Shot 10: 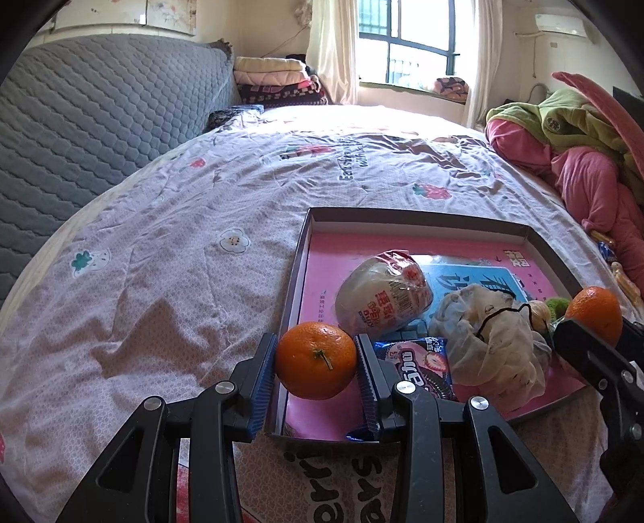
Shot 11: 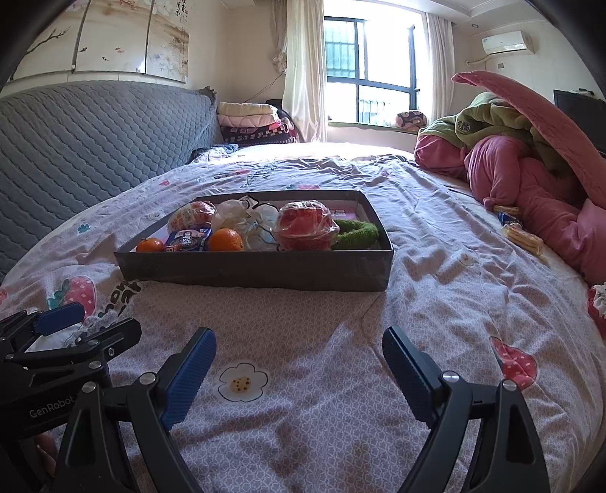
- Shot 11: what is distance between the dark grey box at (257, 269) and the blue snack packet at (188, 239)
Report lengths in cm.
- About 10.4 cm
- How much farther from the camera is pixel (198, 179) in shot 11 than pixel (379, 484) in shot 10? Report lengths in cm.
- 47.9 cm
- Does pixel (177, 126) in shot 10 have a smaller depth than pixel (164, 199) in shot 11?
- Nope
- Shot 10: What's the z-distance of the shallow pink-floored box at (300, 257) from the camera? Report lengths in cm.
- About 20.8 cm
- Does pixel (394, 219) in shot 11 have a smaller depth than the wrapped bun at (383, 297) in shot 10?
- Nope
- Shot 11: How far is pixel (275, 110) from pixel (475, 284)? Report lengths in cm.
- About 207.3 cm
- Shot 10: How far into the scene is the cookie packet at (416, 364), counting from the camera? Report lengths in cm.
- About 12.8 cm
